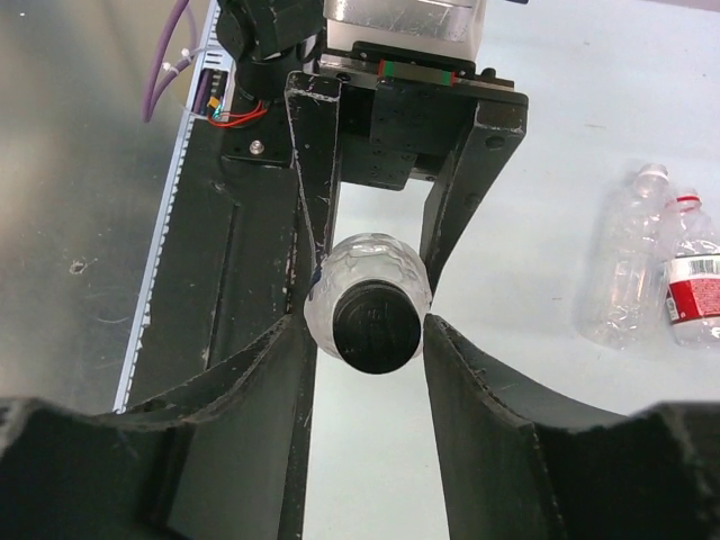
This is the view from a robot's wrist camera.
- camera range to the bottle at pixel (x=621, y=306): 44.8 cm
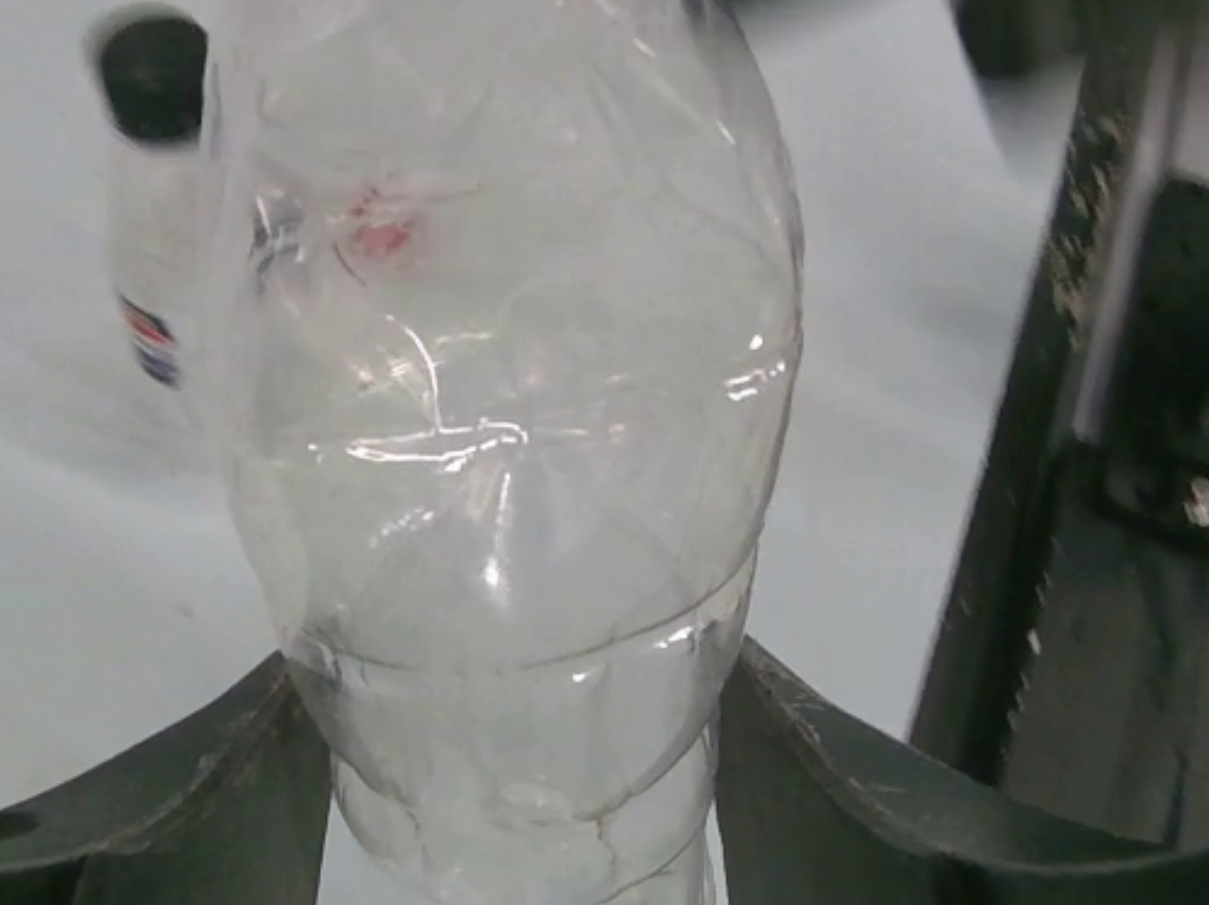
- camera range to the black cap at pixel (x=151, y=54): 22.9 cm
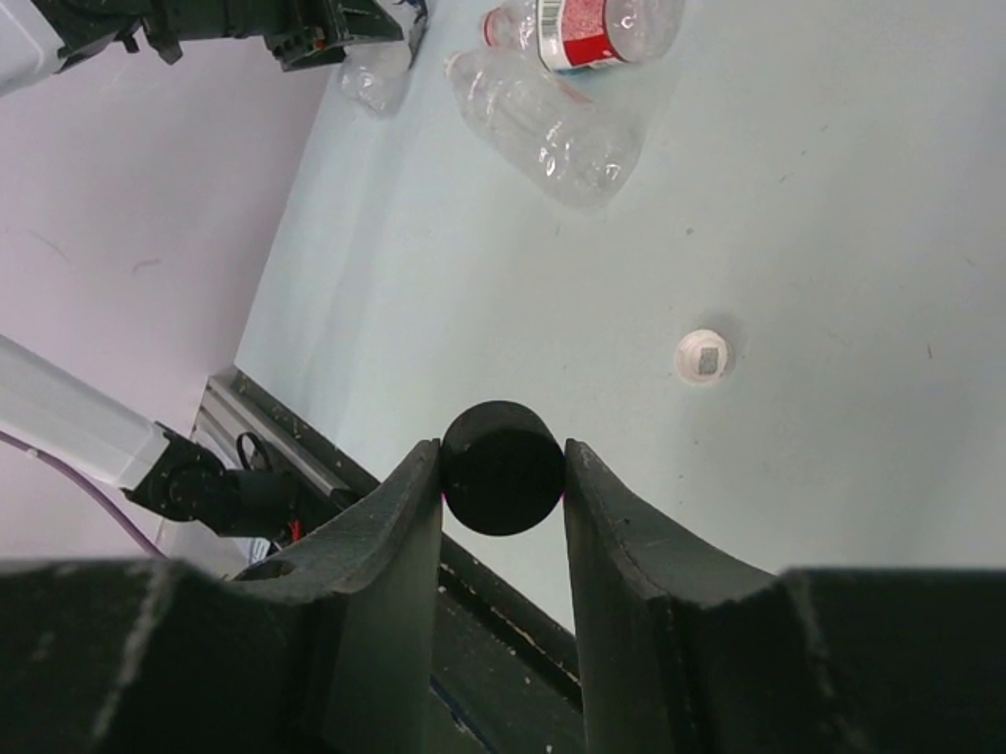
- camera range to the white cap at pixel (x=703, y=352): 33.9 cm
